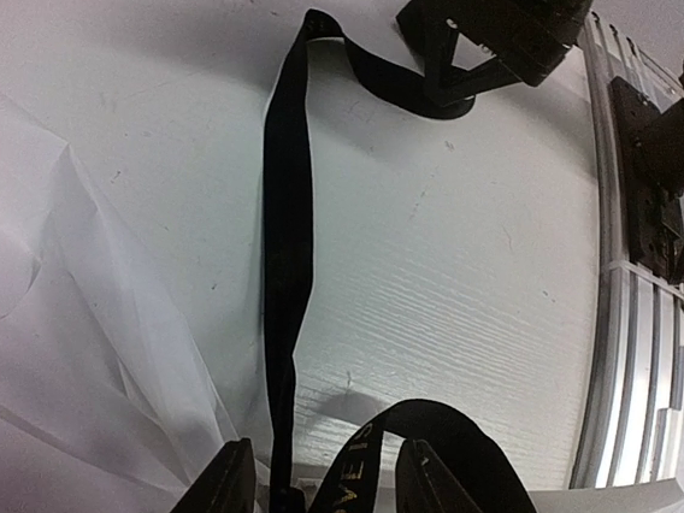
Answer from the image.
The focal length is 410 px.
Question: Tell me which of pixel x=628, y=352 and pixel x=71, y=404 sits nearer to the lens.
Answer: Pixel x=71, y=404.

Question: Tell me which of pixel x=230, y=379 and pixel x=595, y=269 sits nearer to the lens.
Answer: Pixel x=230, y=379.

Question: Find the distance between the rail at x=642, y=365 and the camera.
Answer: 8.4 in.

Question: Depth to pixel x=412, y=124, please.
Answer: 9.4 in.

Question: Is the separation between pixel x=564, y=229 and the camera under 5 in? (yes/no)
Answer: No.

